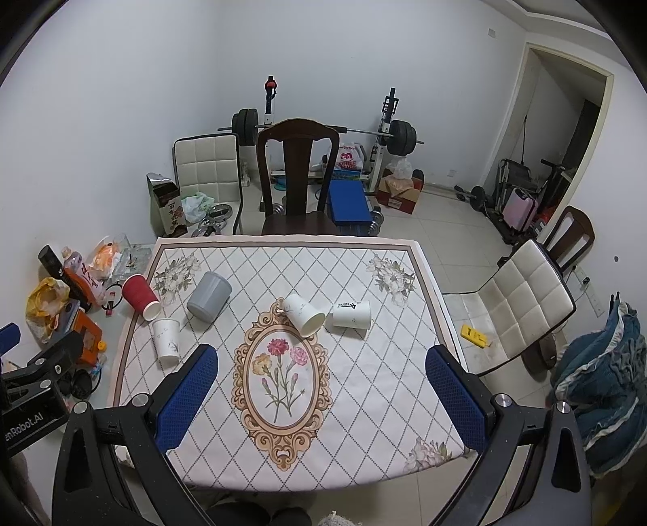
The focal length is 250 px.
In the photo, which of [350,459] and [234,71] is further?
[234,71]

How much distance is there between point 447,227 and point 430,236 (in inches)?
12.78

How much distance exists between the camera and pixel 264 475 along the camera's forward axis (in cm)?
35.9

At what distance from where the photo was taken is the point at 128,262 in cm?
63.5

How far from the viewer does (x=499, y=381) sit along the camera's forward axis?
1139mm

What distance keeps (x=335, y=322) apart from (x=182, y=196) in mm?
1276

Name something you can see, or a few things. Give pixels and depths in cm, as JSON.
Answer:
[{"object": "white paper cup", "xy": [166, 339], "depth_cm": 46.3}, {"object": "floral-patterned tablecloth", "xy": [364, 404], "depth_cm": 47.9}, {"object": "grey plastic cup", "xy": [209, 296], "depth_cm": 53.2}, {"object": "red ribbed paper cup", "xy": [140, 296], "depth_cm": 50.8}]

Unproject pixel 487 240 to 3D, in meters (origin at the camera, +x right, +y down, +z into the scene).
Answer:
(1.720, -0.347, 2.157)

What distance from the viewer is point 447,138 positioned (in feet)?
6.976

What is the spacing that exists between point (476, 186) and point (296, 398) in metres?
3.041

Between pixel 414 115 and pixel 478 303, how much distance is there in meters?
1.911

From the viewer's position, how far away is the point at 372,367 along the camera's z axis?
0.538 metres

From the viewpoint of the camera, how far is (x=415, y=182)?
2.118 meters

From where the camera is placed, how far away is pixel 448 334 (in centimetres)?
60.8

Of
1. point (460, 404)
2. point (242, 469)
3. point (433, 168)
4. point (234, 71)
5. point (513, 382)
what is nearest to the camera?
point (460, 404)

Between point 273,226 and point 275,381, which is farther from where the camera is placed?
point 273,226

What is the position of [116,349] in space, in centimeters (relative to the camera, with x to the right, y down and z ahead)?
(-54.7, 19.9, 47.0)

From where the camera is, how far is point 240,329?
563mm
